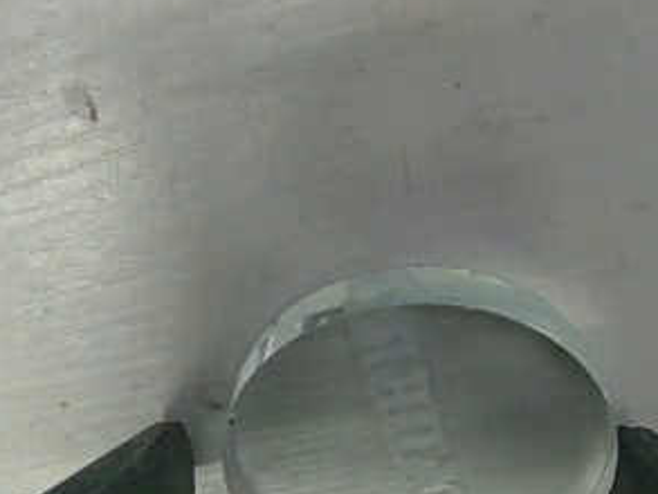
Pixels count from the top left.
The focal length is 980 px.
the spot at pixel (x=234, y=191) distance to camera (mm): 130
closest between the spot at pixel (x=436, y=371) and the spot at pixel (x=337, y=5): spot at pixel (x=337, y=5)
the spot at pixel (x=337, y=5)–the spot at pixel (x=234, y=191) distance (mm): 28
